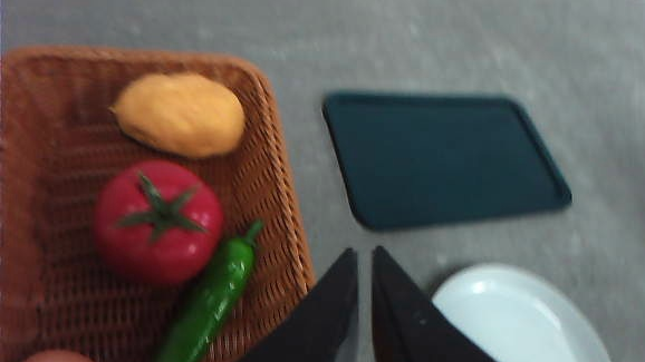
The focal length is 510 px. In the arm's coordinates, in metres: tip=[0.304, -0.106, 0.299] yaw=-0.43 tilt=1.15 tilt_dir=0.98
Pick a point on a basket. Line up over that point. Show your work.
Basket: pixel (63, 146)
Where the gripper would land: below the picture
Offset right in the picture ≈ -0.163 m
Offset up in the picture ≈ 0.204 m
Picture right, in the arm's axes = (cos(yaw), sin(yaw)) = (cos(-0.43), sin(-0.43)) = (0.909, -0.417)
Picture up, in the arm's axes = (-sin(yaw), cos(yaw)) = (0.417, 0.909)
Move = offset right * picture right + offset up * picture up = -0.163 * (0.909, -0.417) + 0.204 * (0.417, 0.909) = (-0.063, 0.253) m
Goal = tip + move = (0.304, -0.106) + (-0.063, 0.253) = (0.241, 0.147) m
Distance to move = sqrt((-0.063)^2 + 0.253^2) = 0.261 m
Lined up before the move (within 0.02 m)? 0.261 >= 0.02, so no
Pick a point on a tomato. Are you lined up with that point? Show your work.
Tomato: pixel (157, 215)
Where the gripper would land: below the picture
Offset right in the picture ≈ -0.074 m
Offset up in the picture ≈ 0.120 m
Picture right, in the arm's axes = (cos(yaw), sin(yaw)) = (cos(-0.43), sin(-0.43)) = (0.909, -0.417)
Picture up, in the arm's axes = (-sin(yaw), cos(yaw)) = (0.417, 0.909)
Move = offset right * picture right + offset up * picture up = -0.074 * (0.909, -0.417) + 0.120 * (0.417, 0.909) = (-0.017, 0.140) m
Goal = tip + move = (0.304, -0.106) + (-0.017, 0.140) = (0.287, 0.034) m
Distance to move = sqrt((-0.017)^2 + 0.140^2) = 0.141 m
Lined up (within 0.02 m)? 0.141 >= 0.02, so no
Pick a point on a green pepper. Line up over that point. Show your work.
Green pepper: pixel (217, 291)
Where the gripper would land: below the picture
Offset right in the picture ≈ -0.028 m
Offset up in the picture ≈ 0.097 m
Picture right, in the arm's axes = (cos(yaw), sin(yaw)) = (cos(-0.43), sin(-0.43)) = (0.909, -0.417)
Picture up, in the arm's axes = (-sin(yaw), cos(yaw)) = (0.417, 0.909)
Move = offset right * picture right + offset up * picture up = -0.028 * (0.909, -0.417) + 0.097 * (0.417, 0.909) = (0.015, 0.100) m
Goal = tip + move = (0.304, -0.106) + (0.015, 0.100) = (0.319, -0.006) m
Distance to move = sqrt(0.015^2 + 0.100^2) = 0.101 m
Lined up before the move (within 0.02 m)? 0.101 >= 0.02, so no
